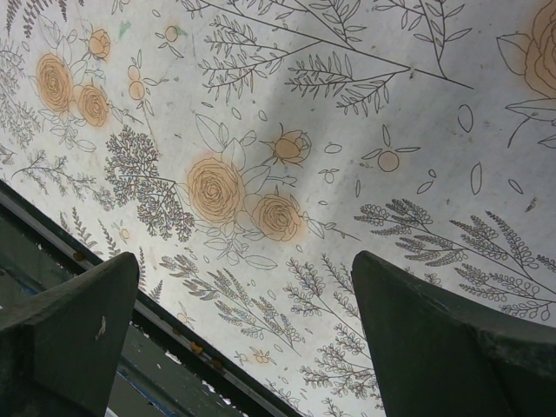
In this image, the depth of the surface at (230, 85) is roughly 0.193 m.
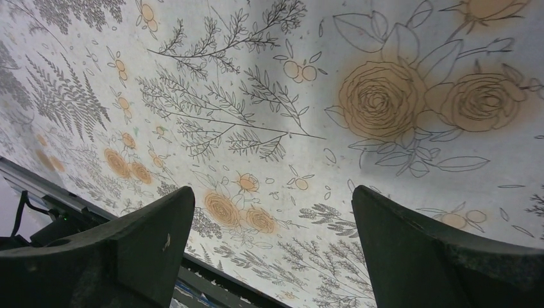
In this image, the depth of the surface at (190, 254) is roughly 0.342 m.
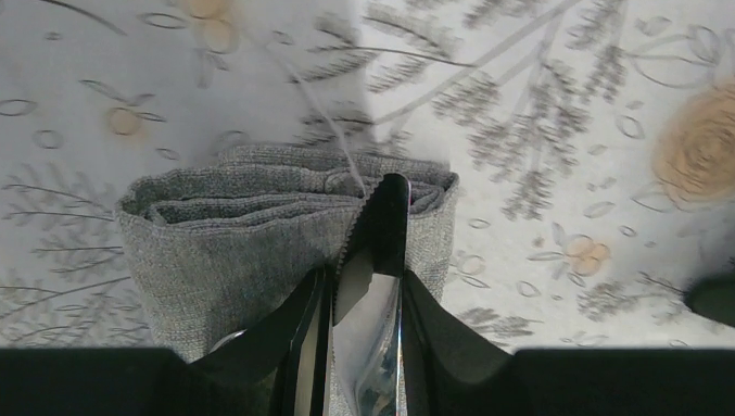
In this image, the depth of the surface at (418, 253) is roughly 0.142 m.
